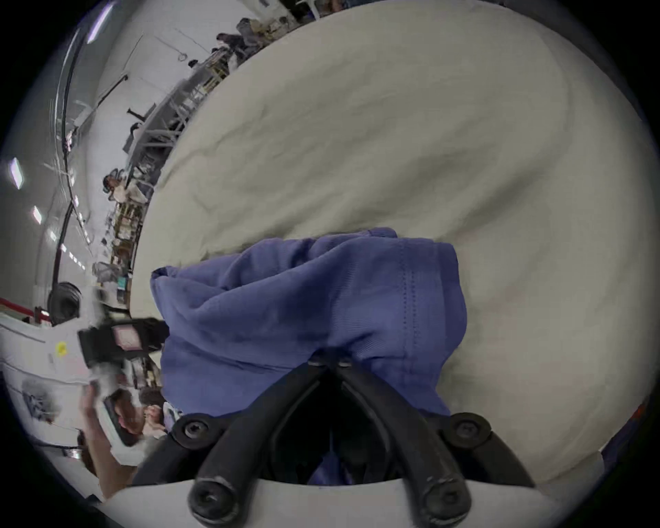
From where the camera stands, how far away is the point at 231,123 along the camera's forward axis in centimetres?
27.8

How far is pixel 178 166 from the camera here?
0.422 m

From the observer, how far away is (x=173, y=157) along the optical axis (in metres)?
0.552

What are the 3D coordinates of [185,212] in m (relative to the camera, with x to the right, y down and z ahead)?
(-0.261, -0.094, 0.282)

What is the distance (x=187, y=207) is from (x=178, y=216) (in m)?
0.047

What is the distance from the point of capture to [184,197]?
30.2 centimetres

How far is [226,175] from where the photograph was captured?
8.85 inches

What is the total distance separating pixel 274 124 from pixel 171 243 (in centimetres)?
29.2

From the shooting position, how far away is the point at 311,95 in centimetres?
18.1

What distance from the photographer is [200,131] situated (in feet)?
1.336

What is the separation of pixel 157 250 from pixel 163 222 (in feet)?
0.227

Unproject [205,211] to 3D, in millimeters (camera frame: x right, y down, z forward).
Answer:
(-176, -74, 235)

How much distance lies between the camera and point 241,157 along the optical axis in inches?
8.54

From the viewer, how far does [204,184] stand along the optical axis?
10.20 inches

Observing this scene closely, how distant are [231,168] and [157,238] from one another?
0.342 meters

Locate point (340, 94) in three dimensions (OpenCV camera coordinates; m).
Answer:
(0.012, -0.184, 0.159)
